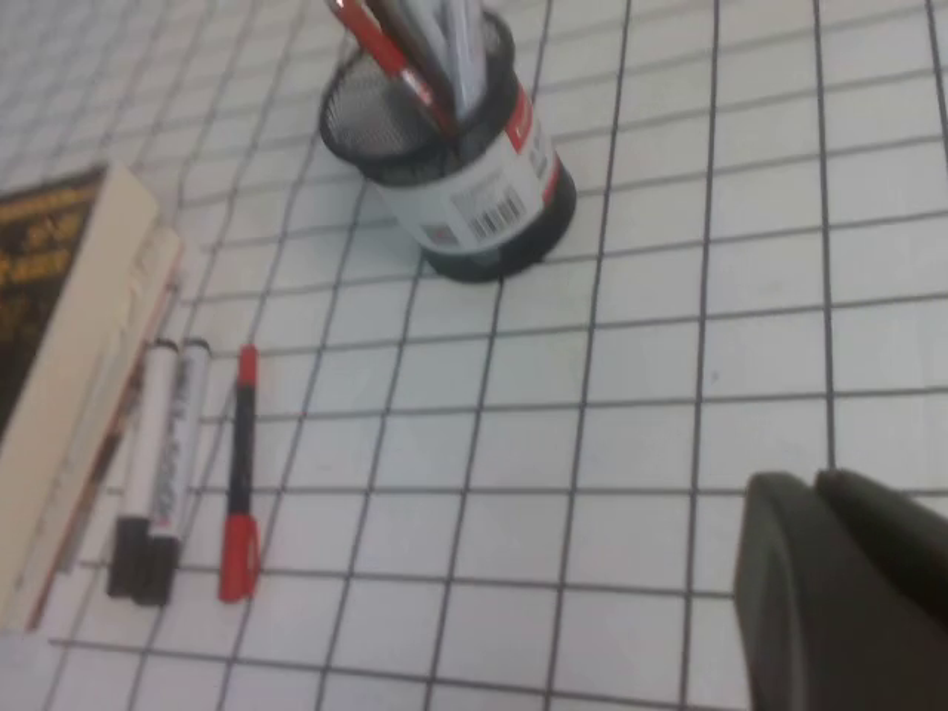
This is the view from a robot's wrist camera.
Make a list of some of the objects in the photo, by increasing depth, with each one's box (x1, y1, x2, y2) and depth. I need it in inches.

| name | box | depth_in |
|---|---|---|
| white marker | [443, 0, 487, 121] | 14.9 |
| black mesh pen holder | [320, 13, 576, 283] | 15.4 |
| red pen | [327, 0, 455, 135] | 15.8 |
| red pen | [219, 345, 259, 603] | 15.9 |
| white marker | [107, 341, 178, 597] | 17.2 |
| white marker | [133, 339, 210, 606] | 17.5 |
| thick book | [0, 164, 181, 630] | 19.4 |

